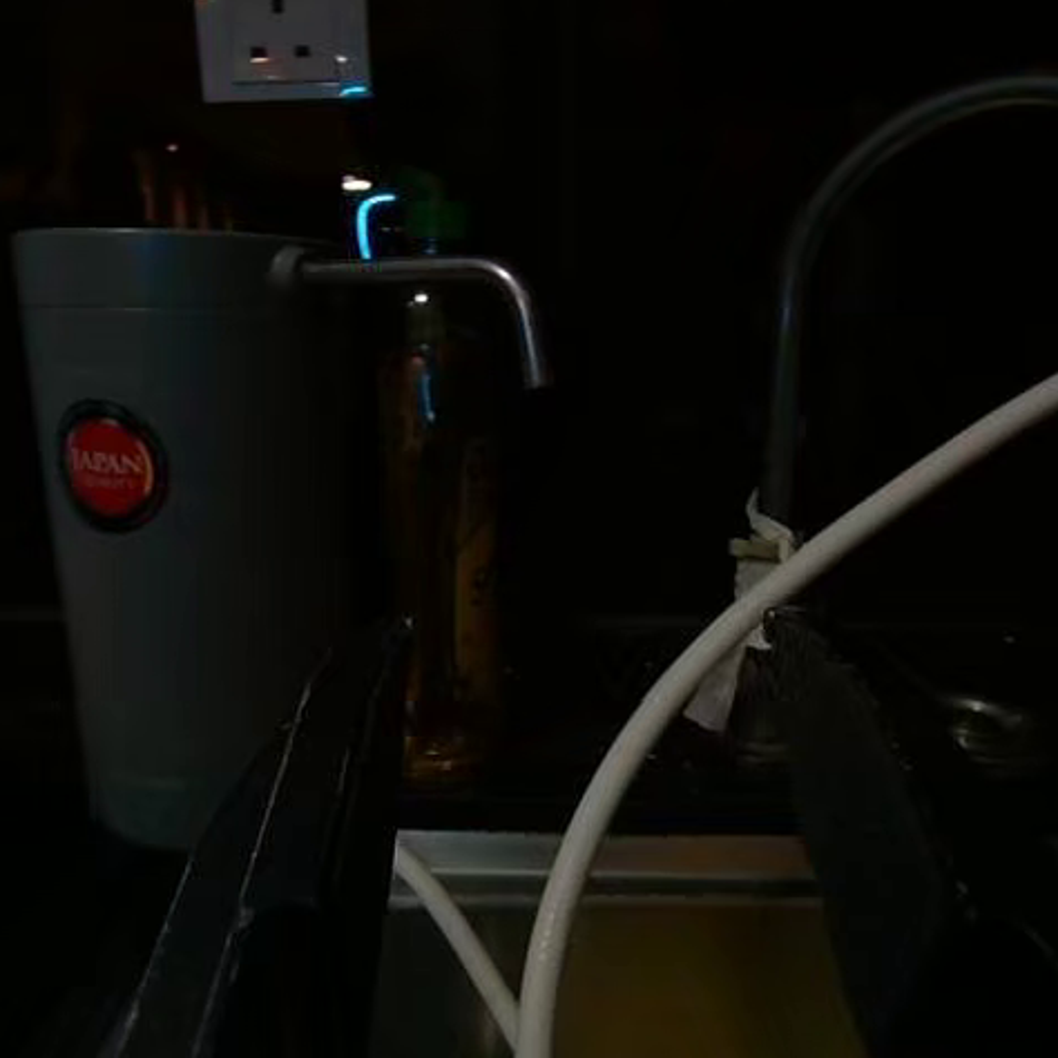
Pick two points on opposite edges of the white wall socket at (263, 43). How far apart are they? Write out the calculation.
Physical span ≈ 8.1 cm
Edge pixels: (199, 46), (366, 40)
Span in pixels = √((366 - 199)² + (46 - 40)²) = 167 px
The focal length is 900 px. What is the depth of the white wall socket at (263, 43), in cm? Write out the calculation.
Depth = focal length × physical span / span in pixels = 900 × 8.1 / 167 = 43.7 cm
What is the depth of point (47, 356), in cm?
32.3
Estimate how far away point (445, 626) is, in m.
0.404
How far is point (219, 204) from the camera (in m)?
0.447
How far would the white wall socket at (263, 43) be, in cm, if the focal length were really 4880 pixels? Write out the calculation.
Depth = focal length × physical span / span in pixels = 4880 × 8.1 / 167 = 236.7 cm
